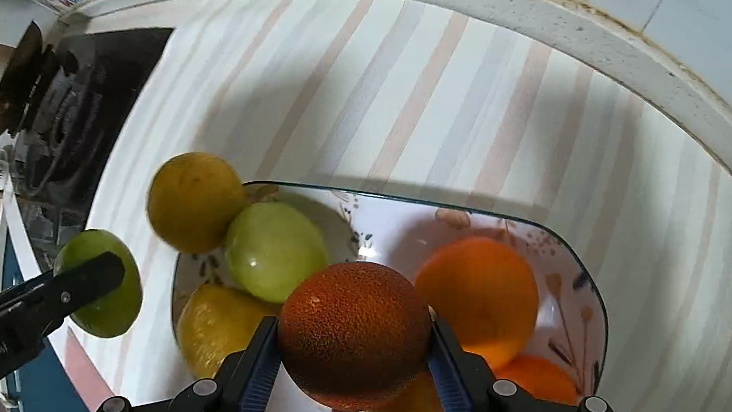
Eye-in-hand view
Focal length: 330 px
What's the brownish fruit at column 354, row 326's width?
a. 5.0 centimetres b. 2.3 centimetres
a
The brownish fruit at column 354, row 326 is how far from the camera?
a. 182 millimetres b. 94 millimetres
b
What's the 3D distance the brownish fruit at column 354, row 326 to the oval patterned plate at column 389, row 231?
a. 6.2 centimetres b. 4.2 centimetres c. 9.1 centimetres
c
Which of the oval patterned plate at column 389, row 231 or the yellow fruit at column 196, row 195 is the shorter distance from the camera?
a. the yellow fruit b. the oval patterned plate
a
